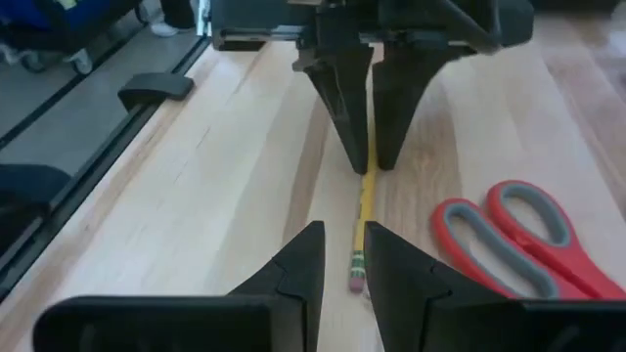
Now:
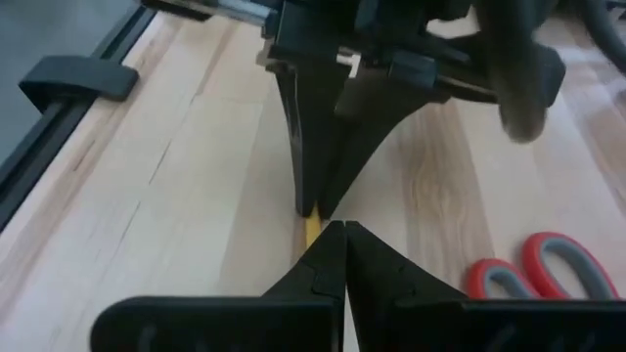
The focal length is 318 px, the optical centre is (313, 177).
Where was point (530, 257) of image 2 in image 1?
[492, 200]
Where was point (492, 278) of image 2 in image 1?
[456, 216]
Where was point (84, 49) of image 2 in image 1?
[160, 69]
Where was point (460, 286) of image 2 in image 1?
[427, 222]
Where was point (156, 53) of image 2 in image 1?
[208, 69]
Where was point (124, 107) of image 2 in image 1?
[182, 104]
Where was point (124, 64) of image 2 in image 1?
[186, 76]
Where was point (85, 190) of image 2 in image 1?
[153, 155]
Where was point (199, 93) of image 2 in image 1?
[235, 93]
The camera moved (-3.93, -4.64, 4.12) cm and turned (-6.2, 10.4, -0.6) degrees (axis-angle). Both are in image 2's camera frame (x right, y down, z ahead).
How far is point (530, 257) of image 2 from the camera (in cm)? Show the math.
Same point in image 1: (492, 200)
Lens distortion: small
Corrected for the turn = (492, 200) rotated by (6.2, -10.4, 0.6) degrees = (422, 166)
Disparity in x = 422 - 530 = -108 px
Pixels from centre = 422 - 313 = 109 px
Depth = (focal length · move right - pixels from centre · move ahead) / disparity = (318 · (-3.93) - 109 · 4.12) / (-108) = (-1249.74 - 449.08) / (-108) = -1698.82 / (-108) = 15.7 cm
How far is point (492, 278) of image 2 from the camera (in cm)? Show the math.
Same point in image 1: (456, 216)
Lens distortion: small
Corrected for the turn = (456, 216) rotated by (6.2, -10.4, 0.6) degrees = (390, 181)
Disparity in x = 390 - 492 = -102 px
Pixels from centre = 390 - 313 = 77 px
Depth = (focal length · move right - pixels from centre · move ahead) / disparity = (318 · (-3.93) - 77 · 4.12) / (-102) = (-1249.74 - 317.24) / (-102) = -1566.98 / (-102) = 15.4 cm
